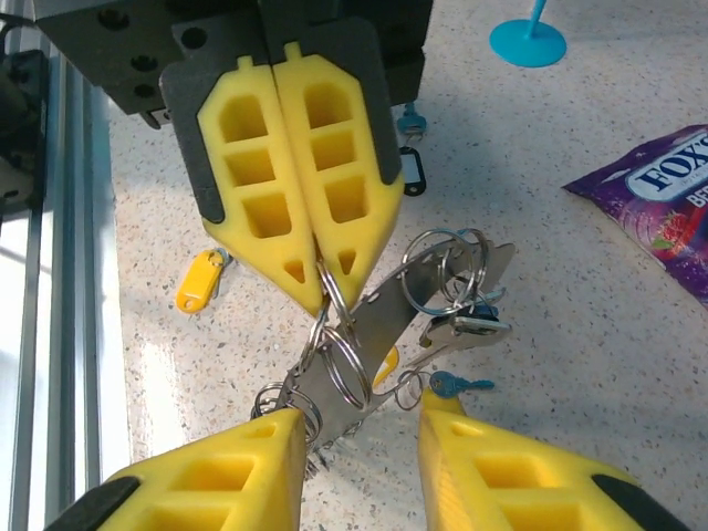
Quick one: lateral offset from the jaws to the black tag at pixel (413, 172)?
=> Right 4.3 centimeters.
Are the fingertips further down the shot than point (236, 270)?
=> Yes.
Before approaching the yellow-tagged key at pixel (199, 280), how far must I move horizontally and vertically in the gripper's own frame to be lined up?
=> Left 11.0 centimeters, down 6.7 centimeters.
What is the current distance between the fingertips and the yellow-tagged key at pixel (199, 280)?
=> 23.5 centimeters.
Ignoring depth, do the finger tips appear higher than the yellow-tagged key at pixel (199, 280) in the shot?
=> No.
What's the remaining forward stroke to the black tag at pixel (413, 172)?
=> 27.8 centimeters.
